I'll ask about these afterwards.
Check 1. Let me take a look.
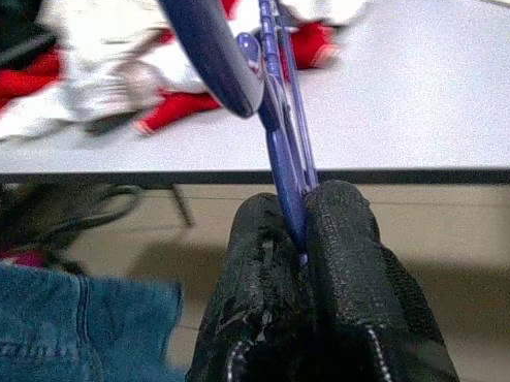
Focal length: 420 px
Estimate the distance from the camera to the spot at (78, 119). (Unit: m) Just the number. 0.497
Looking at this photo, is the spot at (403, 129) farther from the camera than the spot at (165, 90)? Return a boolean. False
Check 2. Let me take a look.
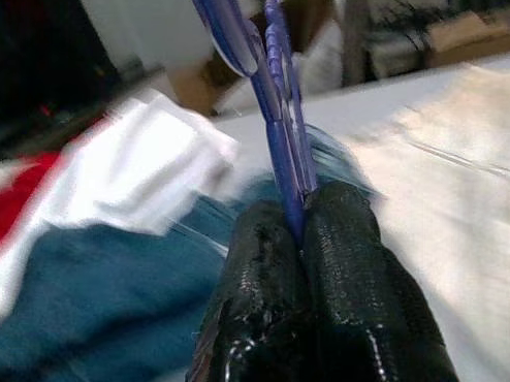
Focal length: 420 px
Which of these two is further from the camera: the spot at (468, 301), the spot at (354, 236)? spot at (468, 301)
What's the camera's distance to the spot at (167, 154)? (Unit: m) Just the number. 0.492
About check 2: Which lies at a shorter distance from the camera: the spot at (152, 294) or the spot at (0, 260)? spot at (152, 294)
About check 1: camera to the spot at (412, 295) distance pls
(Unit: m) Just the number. 0.061
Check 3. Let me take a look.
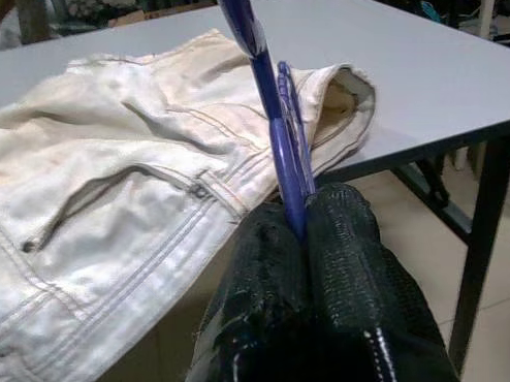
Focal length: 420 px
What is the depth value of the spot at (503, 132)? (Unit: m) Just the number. 0.352
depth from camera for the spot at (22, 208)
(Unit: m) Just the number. 0.285
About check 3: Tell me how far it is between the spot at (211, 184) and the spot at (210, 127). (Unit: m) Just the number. 0.059
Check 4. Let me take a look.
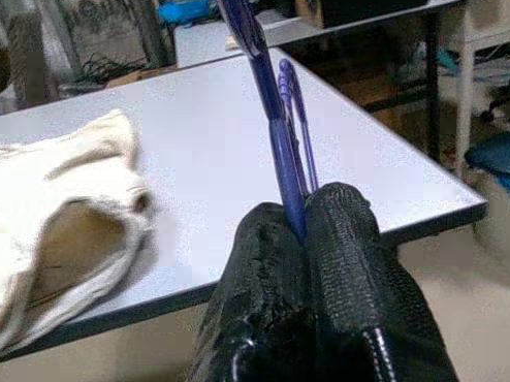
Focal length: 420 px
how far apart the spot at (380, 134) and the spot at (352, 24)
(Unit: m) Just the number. 0.595
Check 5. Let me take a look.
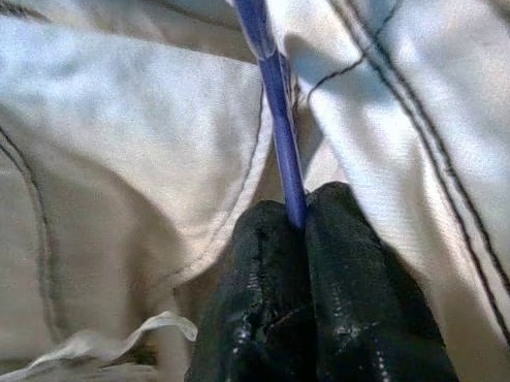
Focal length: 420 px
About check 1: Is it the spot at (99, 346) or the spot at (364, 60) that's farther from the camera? spot at (364, 60)
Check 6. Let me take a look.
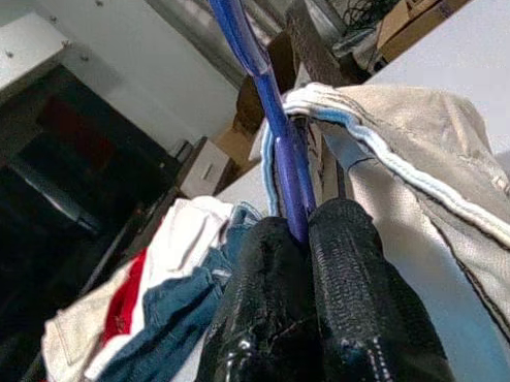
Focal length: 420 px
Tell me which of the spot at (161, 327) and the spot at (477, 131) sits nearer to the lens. spot at (477, 131)
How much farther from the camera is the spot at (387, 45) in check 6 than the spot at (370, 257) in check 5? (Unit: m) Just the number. 1.368
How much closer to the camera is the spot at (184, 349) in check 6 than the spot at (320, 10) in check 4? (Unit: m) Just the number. 0.208
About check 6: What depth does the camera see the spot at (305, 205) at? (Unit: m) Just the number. 0.091
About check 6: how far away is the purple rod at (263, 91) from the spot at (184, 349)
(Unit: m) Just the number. 0.704
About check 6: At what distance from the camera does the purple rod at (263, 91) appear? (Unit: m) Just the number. 0.085
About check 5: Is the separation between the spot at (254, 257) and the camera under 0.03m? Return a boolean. False
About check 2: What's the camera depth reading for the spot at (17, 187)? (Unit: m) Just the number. 0.478
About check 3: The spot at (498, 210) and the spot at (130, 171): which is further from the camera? spot at (498, 210)
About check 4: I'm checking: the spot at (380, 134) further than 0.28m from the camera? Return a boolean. True
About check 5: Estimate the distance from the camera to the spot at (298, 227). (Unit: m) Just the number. 0.079
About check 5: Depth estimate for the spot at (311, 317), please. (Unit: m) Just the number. 0.066
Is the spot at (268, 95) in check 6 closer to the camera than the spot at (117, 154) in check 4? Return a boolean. True
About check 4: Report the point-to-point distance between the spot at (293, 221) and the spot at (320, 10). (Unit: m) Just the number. 0.943
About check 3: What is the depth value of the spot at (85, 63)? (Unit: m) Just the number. 0.554
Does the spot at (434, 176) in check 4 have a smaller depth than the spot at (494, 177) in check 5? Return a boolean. False
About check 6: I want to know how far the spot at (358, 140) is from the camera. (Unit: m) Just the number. 0.111
